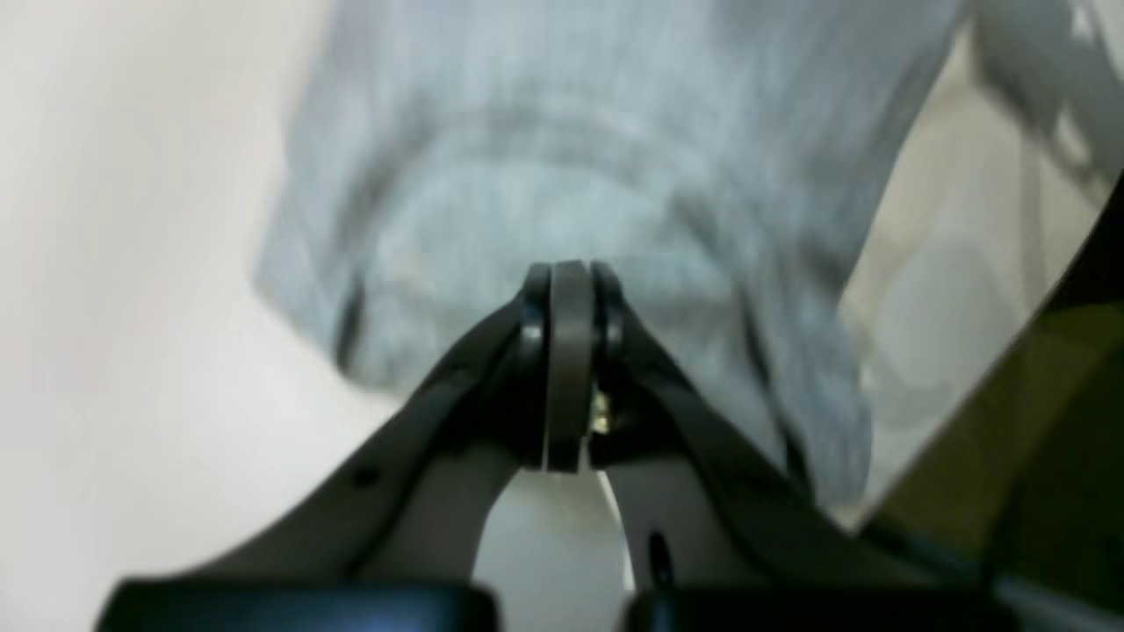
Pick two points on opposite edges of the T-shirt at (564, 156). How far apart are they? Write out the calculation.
True span ≈ 22.9 cm
Endpoints: (307, 89), (866, 236)
Span in the image = √((866 − 307)² + (236 − 89)²) = 578 px
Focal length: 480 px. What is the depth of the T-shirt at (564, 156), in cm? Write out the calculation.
Distance = focal length × true span / span in the image = 480 × 22.9 / 578 = 19.0 cm
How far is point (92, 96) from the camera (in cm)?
17.4
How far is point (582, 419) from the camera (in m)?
0.097
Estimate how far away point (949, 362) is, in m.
0.202
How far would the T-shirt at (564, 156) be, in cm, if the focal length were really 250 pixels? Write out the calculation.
Distance = focal length × true span / span in the image = 250 × 22.9 / 578 = 9.9 cm
